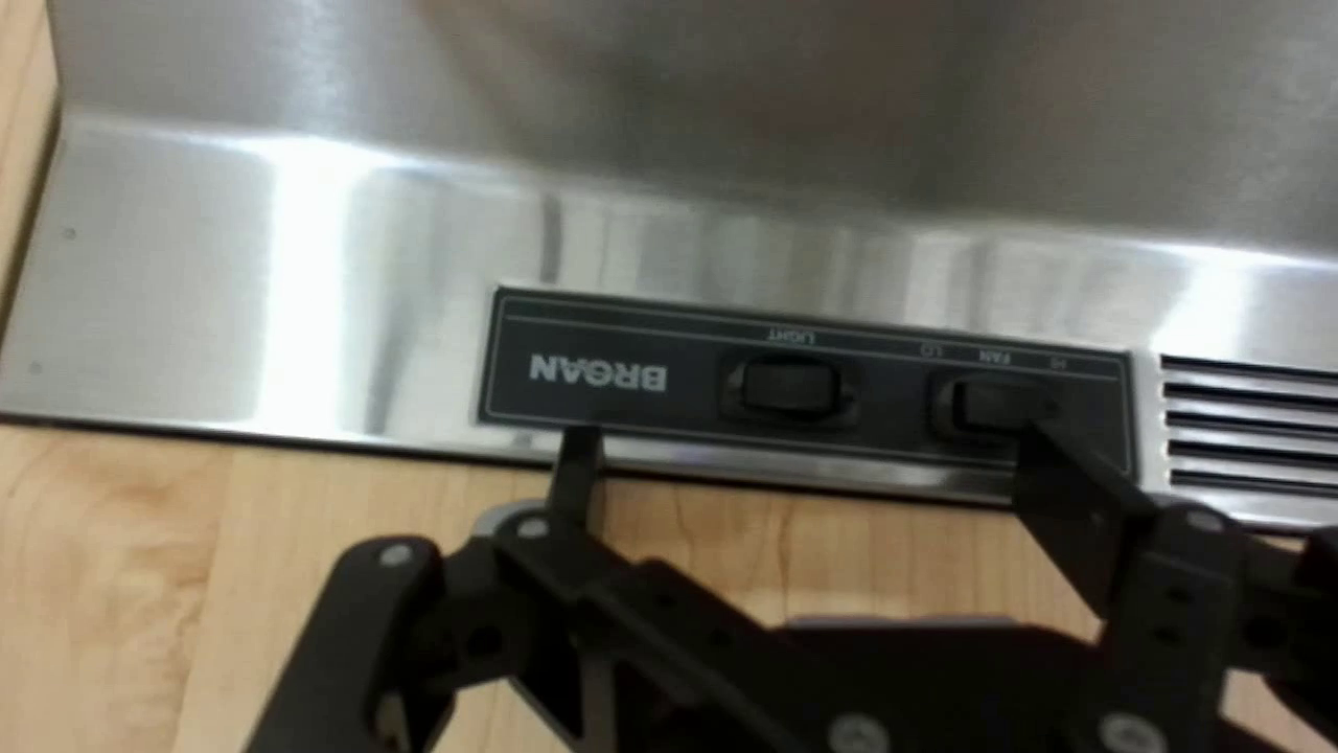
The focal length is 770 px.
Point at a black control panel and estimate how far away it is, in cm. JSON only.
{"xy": [890, 377], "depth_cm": 17.0}
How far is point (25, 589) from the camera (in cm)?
14.9
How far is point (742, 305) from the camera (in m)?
0.17
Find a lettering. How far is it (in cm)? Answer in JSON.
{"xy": [597, 372], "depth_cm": 16.5}
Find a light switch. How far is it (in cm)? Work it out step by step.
Pixel: (792, 389)
Endpoints: (741, 390), (839, 390)
Apparent size = 839 - 741 = 98 px
Actual size: about 2.1 cm
Distance = focal length * actual size / apparent size = 770 * 2.1 / 98 = 16.5 cm
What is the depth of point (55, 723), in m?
0.14
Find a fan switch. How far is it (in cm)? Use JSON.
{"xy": [988, 402], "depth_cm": 16.7}
